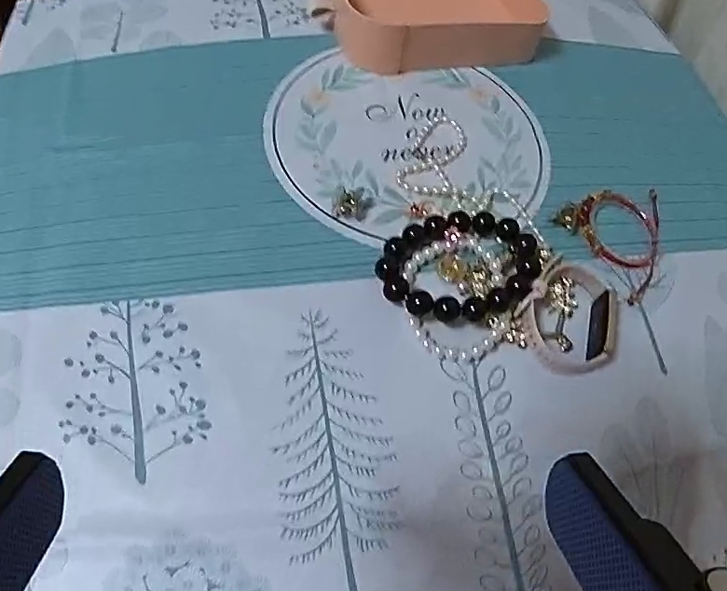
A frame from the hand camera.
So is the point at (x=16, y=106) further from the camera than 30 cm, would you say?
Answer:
yep
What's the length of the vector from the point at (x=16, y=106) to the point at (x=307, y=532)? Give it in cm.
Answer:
37.7
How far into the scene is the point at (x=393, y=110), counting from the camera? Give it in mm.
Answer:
400
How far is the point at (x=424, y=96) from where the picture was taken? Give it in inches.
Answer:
16.2
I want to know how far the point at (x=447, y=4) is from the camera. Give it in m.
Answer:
0.474
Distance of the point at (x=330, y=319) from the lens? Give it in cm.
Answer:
31.8
